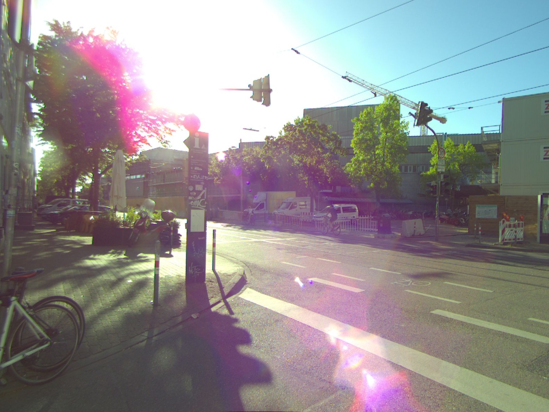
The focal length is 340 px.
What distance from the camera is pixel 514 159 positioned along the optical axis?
74.8 ft

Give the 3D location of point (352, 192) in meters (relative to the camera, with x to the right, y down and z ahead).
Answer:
(13.77, -2.24, 60.36)

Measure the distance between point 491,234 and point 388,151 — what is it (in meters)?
25.6

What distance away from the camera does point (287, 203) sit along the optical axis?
117 ft

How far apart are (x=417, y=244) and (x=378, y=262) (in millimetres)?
6479

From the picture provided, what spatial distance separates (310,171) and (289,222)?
17.4 ft

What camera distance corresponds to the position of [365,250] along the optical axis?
40.1ft

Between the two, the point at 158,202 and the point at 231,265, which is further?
the point at 158,202

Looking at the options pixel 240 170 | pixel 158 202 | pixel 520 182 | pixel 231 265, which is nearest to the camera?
pixel 231 265

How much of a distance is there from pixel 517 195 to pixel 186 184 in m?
22.6

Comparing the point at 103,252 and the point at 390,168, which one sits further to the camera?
the point at 390,168

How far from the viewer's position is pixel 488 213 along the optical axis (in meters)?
22.6

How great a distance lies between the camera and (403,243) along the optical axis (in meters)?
15.1

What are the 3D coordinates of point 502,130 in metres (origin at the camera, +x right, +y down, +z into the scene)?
(15.26, -4.85, 23.21)

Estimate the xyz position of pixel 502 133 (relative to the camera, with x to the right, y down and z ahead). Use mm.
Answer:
(15265, -4678, 23183)

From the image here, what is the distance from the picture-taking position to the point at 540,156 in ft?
72.2

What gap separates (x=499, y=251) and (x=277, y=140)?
78.1ft

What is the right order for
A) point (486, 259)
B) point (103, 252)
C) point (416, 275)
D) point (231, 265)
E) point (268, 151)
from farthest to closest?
point (268, 151)
point (486, 259)
point (103, 252)
point (231, 265)
point (416, 275)

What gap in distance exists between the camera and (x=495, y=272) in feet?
28.5

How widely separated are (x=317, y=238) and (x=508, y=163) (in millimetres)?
15620

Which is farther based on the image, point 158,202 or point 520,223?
point 158,202

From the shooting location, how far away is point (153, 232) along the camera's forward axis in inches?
483

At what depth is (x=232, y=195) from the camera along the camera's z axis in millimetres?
53069
